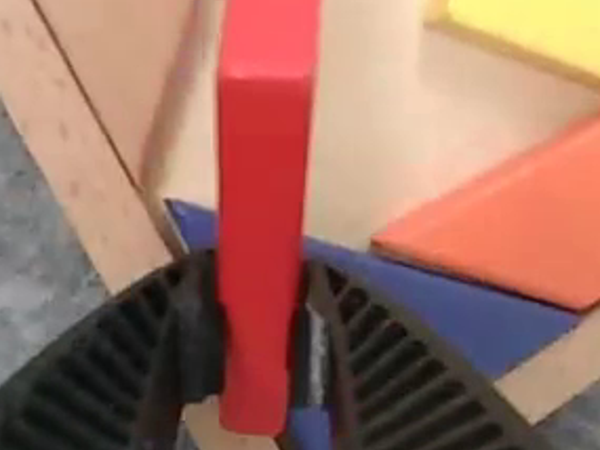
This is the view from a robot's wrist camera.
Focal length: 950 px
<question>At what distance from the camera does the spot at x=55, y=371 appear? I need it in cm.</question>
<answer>approx. 10.4 cm</answer>
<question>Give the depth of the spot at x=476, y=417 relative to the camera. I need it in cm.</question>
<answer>approx. 10.1 cm</answer>
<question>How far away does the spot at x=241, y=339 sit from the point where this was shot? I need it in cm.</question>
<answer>approx. 12.2 cm</answer>
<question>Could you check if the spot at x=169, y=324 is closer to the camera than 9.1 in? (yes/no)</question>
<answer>yes</answer>
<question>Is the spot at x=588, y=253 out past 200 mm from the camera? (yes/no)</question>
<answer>no</answer>
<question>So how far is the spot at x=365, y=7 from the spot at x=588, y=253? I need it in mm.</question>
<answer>approx. 53 mm</answer>
